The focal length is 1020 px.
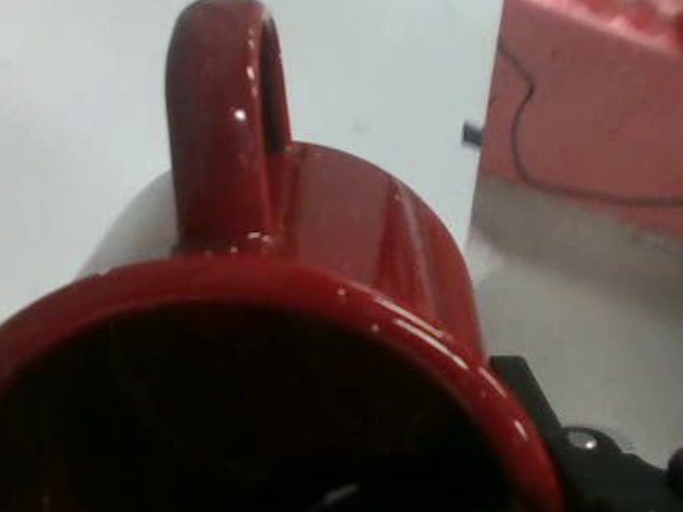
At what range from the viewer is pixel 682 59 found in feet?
3.660

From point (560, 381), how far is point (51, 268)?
879 mm

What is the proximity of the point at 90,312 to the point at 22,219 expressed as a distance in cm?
40.1

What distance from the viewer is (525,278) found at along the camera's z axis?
130.6cm

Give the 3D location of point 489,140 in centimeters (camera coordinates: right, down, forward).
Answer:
(18.9, -14.7, 129.1)

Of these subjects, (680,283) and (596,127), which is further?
(680,283)

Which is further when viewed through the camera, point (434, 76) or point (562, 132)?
point (562, 132)

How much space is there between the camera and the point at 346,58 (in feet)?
2.021

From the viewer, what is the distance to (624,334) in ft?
4.333

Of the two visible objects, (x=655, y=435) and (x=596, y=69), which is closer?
(x=596, y=69)

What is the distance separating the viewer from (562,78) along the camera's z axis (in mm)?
1168

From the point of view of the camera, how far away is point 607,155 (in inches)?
50.47

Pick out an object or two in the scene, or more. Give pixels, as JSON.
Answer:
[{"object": "handle", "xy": [228, 113]}]

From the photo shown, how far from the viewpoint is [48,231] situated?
0.496 m

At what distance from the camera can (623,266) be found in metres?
1.372

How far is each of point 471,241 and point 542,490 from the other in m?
1.192

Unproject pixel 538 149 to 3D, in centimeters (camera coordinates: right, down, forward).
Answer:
(25.0, -13.6, 128.9)

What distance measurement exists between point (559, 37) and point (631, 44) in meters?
0.078
